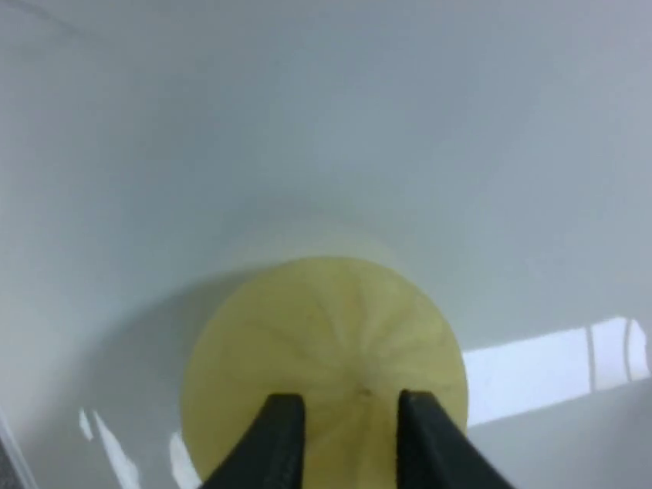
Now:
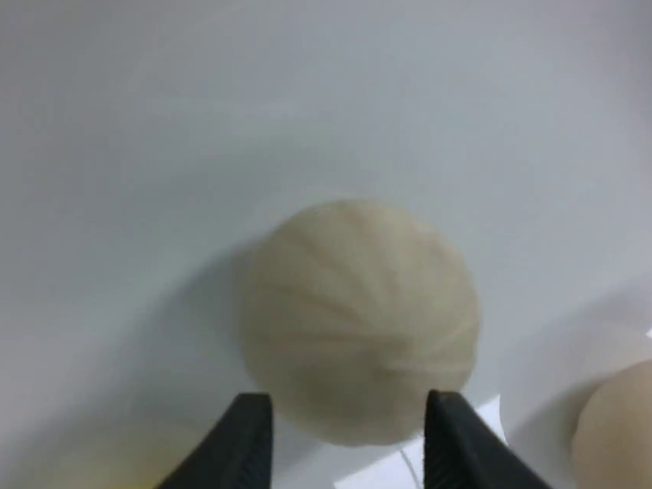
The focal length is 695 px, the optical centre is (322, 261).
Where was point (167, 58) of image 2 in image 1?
out of view
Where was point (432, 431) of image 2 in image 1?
on the gripper
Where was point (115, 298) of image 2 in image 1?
[346, 68]
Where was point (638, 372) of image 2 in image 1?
out of view
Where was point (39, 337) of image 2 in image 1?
[258, 90]
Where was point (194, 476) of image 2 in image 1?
on the gripper
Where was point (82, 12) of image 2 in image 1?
out of view
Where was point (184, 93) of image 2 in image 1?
out of view
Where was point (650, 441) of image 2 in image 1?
out of view
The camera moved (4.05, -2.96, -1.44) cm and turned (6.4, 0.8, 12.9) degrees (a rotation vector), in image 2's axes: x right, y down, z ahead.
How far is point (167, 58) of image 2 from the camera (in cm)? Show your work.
Match in image 1: out of view, so can't triangulate
Depth ≈ 14.7 cm
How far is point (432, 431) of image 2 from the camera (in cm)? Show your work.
Match in image 1: it moves with the camera, so can't triangulate
Depth ≈ 10.9 cm
